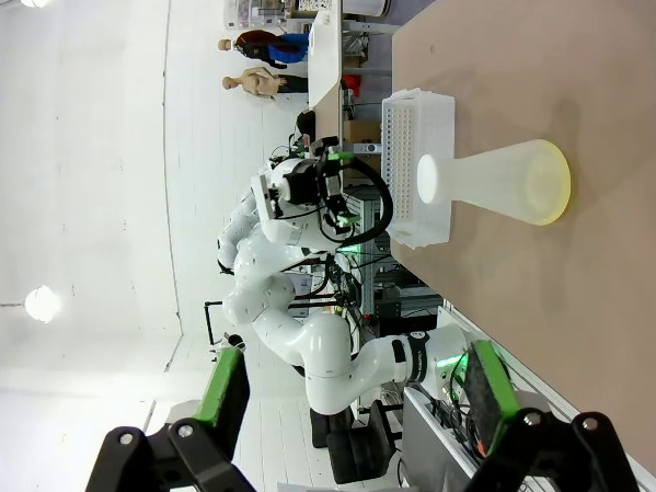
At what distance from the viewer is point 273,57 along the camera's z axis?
169.62 inches

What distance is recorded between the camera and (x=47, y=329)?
479.3cm

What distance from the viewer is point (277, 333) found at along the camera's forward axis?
3.031ft

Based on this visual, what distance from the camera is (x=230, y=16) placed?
436.1 cm

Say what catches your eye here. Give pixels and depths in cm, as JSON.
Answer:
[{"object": "flask", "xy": [497, 180], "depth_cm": 34.0}]

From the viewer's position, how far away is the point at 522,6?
1.394ft

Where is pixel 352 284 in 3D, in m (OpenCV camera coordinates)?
(0.134, 0.214, 2.211)

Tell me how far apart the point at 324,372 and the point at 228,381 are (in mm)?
788

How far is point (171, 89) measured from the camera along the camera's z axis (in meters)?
4.47

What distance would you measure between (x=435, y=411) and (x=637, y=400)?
32.01 inches

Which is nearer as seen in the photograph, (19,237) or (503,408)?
(503,408)

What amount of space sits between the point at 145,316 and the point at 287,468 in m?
3.14

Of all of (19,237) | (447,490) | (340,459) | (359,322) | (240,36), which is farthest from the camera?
(19,237)

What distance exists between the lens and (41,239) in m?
4.53

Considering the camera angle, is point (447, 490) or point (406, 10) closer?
point (447, 490)

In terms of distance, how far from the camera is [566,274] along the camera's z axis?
410 millimetres

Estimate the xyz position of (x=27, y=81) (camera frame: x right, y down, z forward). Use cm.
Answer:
(-415.4, -227.2, 401.5)

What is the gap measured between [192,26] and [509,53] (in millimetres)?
5005
